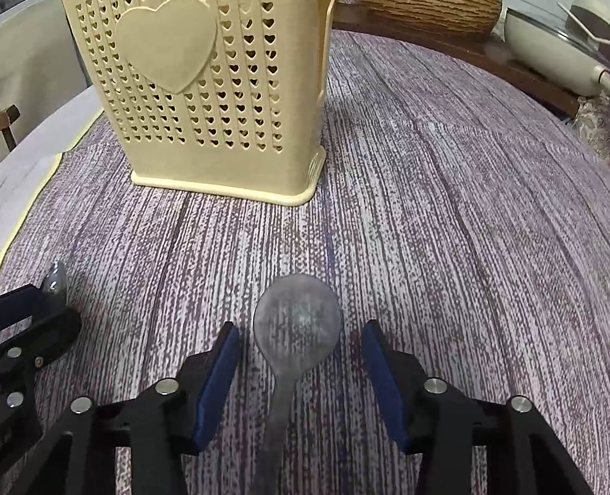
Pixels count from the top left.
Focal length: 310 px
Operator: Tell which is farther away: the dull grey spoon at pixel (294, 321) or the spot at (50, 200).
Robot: spot at (50, 200)
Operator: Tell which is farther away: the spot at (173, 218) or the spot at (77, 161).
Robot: spot at (77, 161)
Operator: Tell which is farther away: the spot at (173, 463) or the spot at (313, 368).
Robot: spot at (313, 368)
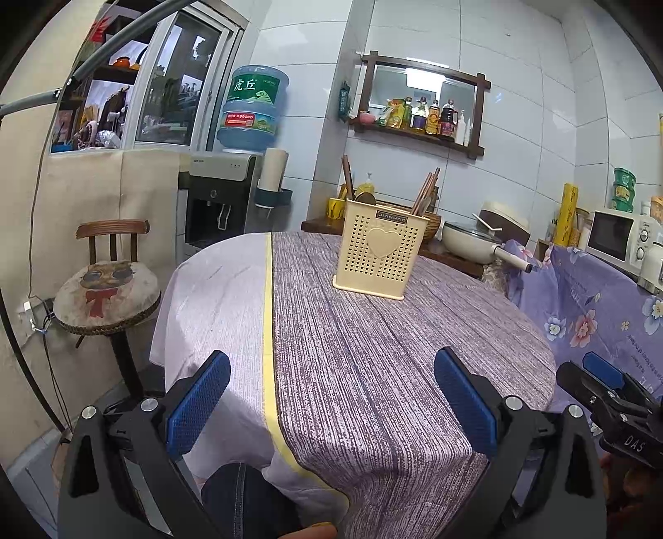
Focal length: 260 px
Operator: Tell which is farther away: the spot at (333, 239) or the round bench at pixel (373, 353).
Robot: spot at (333, 239)
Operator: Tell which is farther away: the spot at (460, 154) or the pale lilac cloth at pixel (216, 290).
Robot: spot at (460, 154)
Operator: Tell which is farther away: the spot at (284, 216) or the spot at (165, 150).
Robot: spot at (284, 216)
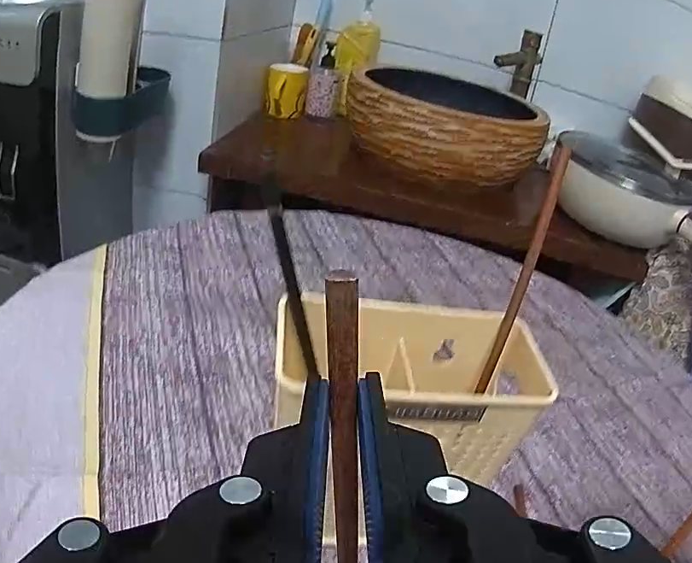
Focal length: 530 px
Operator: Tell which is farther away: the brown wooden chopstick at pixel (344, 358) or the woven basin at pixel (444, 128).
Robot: woven basin
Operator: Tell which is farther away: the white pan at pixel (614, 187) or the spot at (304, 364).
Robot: white pan at pixel (614, 187)
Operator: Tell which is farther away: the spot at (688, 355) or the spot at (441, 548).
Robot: spot at (688, 355)
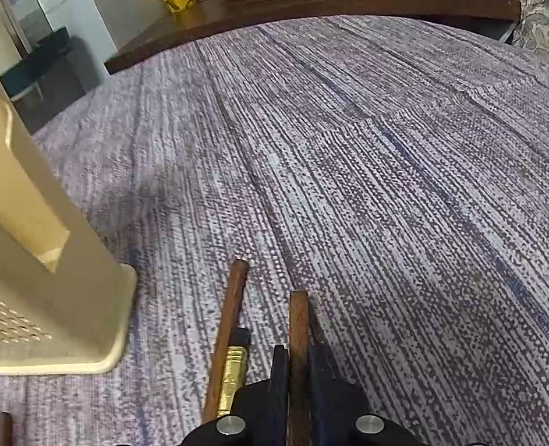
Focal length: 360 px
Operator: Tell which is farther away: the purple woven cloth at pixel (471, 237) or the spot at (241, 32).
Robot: spot at (241, 32)
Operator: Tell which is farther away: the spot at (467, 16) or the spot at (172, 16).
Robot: spot at (172, 16)
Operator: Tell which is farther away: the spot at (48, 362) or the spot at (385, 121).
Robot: spot at (385, 121)
